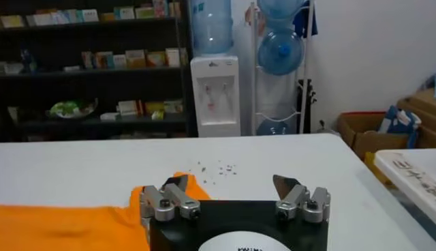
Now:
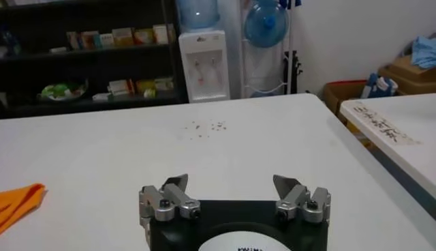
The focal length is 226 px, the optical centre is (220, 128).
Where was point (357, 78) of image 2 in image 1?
[374, 109]
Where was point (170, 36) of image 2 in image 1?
[182, 60]
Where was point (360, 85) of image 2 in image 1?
[378, 117]
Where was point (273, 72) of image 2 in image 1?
[286, 100]
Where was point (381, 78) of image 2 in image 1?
[402, 112]
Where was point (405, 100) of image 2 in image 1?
out of view
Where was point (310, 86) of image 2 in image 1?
[325, 115]
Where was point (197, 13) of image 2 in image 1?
[211, 39]
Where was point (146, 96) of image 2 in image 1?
[153, 118]
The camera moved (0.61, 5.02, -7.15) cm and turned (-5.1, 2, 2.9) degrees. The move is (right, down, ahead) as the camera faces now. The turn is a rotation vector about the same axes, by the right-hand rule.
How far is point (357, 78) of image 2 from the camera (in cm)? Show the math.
In image 1: (374, 109)
Lens distortion: small
Corrected for the turn = (374, 109) rotated by (5.1, -2, -2.9) degrees = (363, 82)
Shift in x = 363 - 357 = 6 px, too small to triangulate
Estimated depth ≈ 189.2 cm
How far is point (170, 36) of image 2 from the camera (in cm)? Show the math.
In image 1: (182, 60)
Lens distortion: small
Corrected for the turn = (182, 60) rotated by (5.1, -2, -2.9) degrees = (168, 39)
Shift in y = 39 - 36 = 3 px, too small to triangulate
Estimated depth ≈ 151.7 cm
